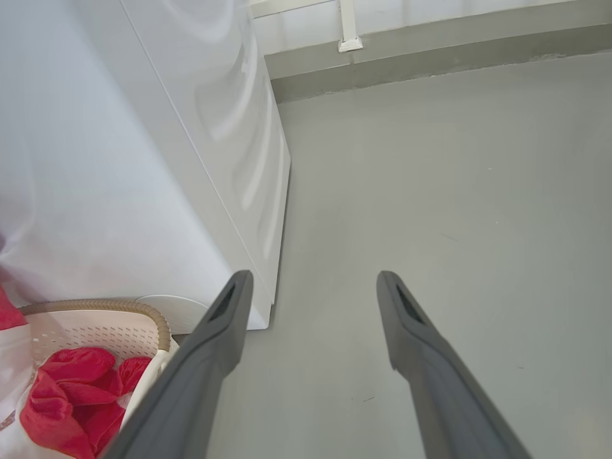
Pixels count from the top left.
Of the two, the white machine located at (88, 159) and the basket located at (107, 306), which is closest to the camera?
The white machine.
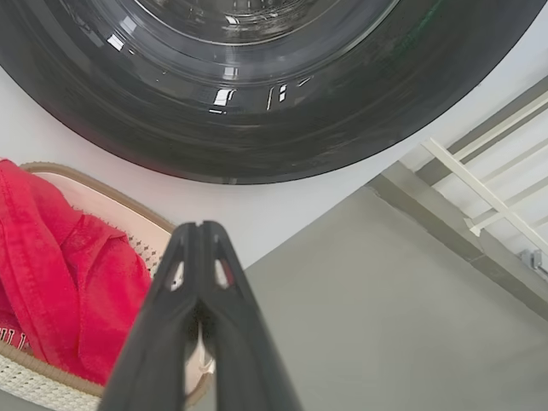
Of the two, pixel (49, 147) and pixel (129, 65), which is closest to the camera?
Pixel (129, 65).
